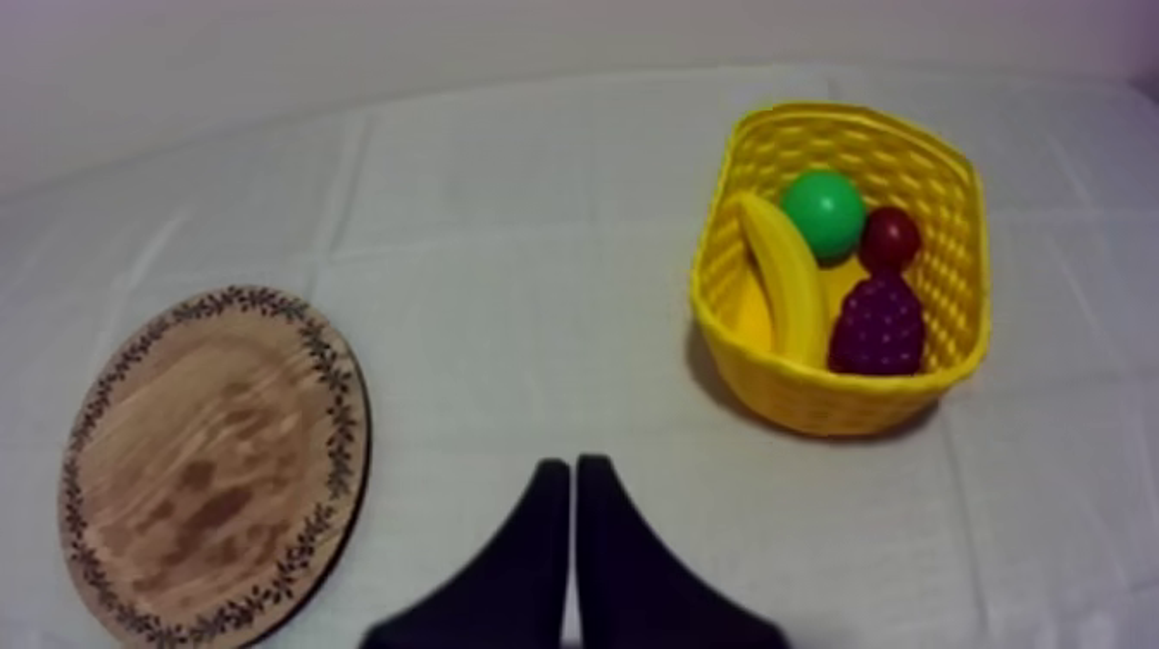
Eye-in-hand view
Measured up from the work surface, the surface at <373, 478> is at 0.0 cm.
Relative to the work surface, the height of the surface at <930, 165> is 7.8 cm.
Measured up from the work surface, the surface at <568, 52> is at 2.4 cm.
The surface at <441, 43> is 5.0 cm above the work surface.
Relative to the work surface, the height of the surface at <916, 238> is 3.2 cm.
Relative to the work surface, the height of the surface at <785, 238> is 5.2 cm.
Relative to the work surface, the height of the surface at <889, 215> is 4.2 cm.
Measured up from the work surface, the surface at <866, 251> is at 2.0 cm.
